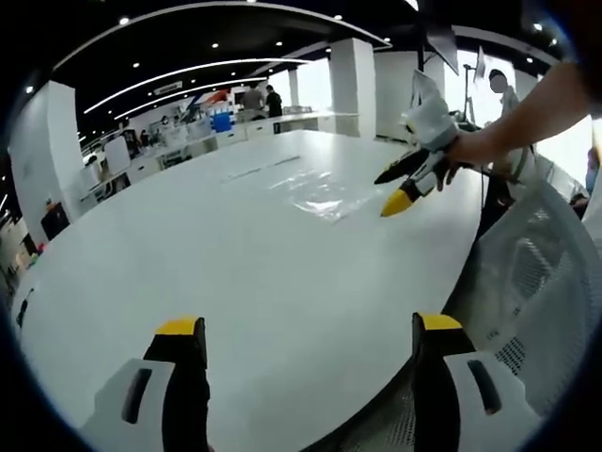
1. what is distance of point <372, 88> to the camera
The camera is 295.7 centimeters from point <372, 88>.
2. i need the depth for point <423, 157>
Point <423, 157> sits about 27.3 centimeters away.
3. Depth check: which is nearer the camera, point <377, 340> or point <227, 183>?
The nearer one is point <377, 340>.
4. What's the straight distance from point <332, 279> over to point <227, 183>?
They're about 42.0 centimeters apart.
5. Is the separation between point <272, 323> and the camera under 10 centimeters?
No
